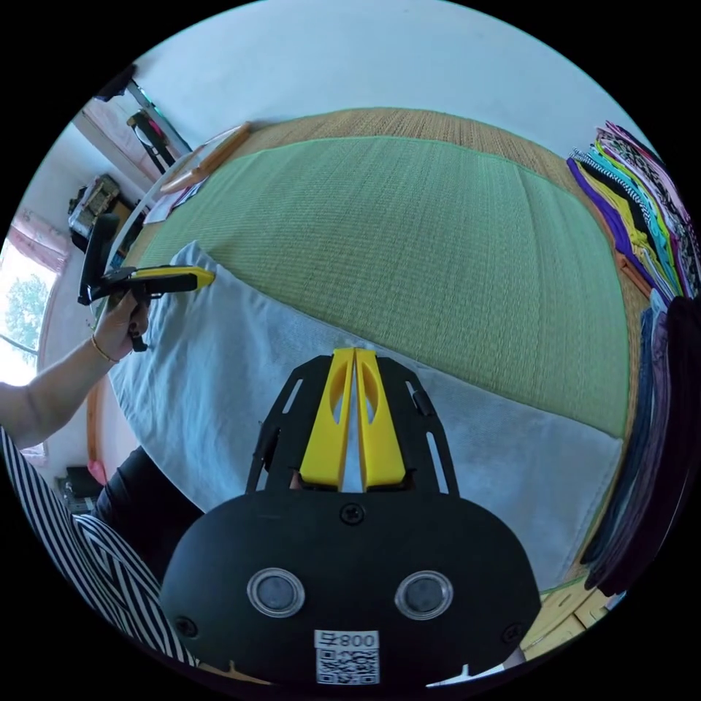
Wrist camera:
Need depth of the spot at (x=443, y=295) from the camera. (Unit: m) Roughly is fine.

0.21 meters.

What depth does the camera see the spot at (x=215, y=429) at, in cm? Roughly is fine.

21 centimeters.

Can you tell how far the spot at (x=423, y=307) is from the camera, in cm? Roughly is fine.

21 centimeters.

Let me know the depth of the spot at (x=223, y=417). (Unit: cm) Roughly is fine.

22 centimeters.

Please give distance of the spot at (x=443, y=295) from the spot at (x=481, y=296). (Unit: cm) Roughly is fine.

5 centimeters.

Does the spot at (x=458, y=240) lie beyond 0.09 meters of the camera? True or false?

True.

